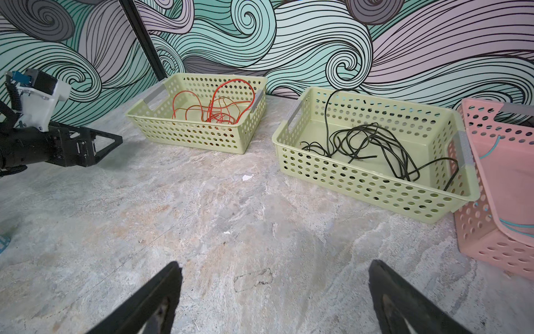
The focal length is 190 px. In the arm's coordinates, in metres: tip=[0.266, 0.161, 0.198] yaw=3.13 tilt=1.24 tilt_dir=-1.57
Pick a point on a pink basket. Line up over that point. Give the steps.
Pink basket: pixel (481, 247)
Spot straight below the gripper: (281, 324)
Offset right in the picture: about 0.262 m
Offset up in the picture: about 0.064 m
Picture right, in the arm's axes = (cos(yaw), sin(yaw)) = (cos(3.13), sin(3.13)) = (-1.000, 0.012)
Picture up, in the arm's axes = (-sin(yaw), cos(yaw)) = (-0.012, -1.000)
Move = offset right * picture right + offset up * picture up = 0.262 * (-1.000, 0.012) + 0.064 * (-0.012, -1.000) = (-0.263, -0.061) m
New position = tip + move = (0.266, 0.161) + (-0.263, -0.061) = (0.003, 0.100) m
Distance to move = sqrt((-0.263)^2 + (-0.061)^2) = 0.270 m
Lined up before the move (within 0.02 m)? 0.270 >= 0.02, so no
